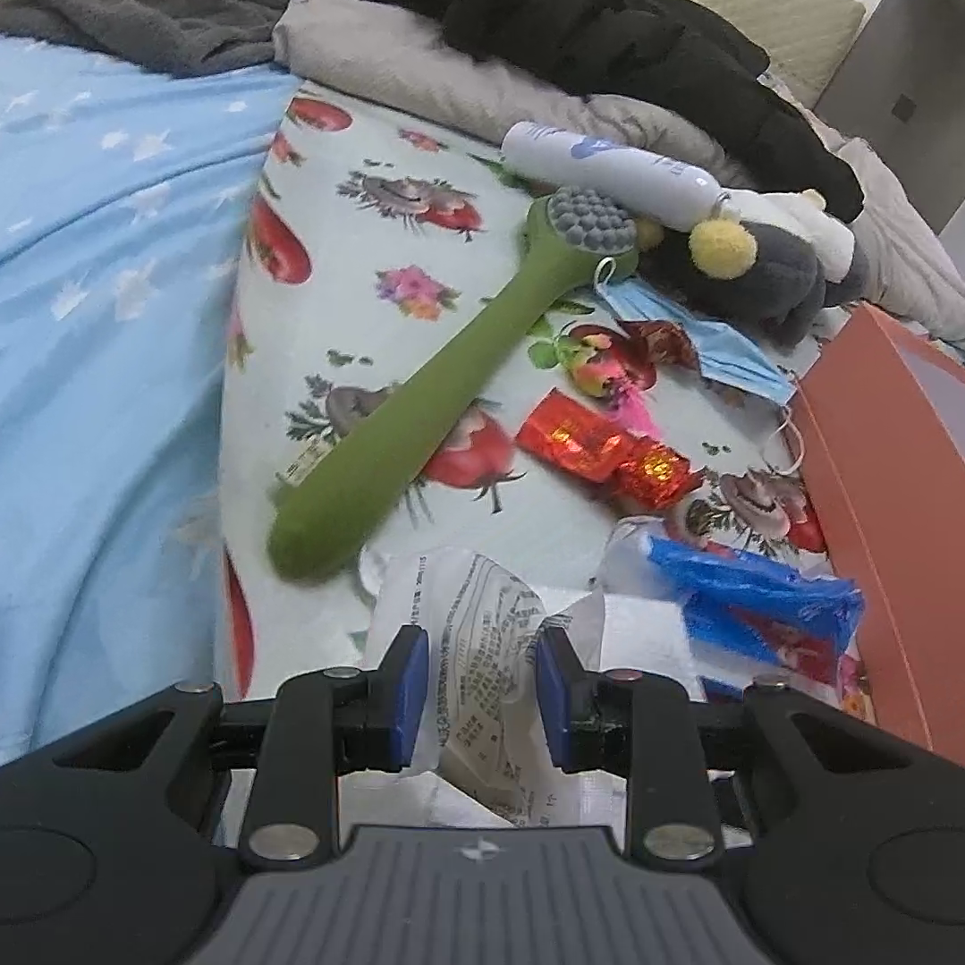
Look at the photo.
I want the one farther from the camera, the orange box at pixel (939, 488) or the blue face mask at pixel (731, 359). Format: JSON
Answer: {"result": "blue face mask"}
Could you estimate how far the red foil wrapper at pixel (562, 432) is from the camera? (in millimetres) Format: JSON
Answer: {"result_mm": 372}
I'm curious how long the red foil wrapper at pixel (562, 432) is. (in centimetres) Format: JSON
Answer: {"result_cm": 9.7}
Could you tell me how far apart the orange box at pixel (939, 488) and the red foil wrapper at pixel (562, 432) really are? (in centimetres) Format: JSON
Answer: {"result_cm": 23.4}
